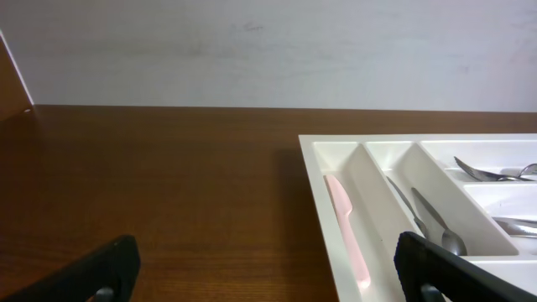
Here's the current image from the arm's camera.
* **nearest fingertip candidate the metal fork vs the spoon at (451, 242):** the spoon
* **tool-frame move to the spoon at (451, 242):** 8.0 inches to the right; 5.9 inches down; 6.1 inches forward
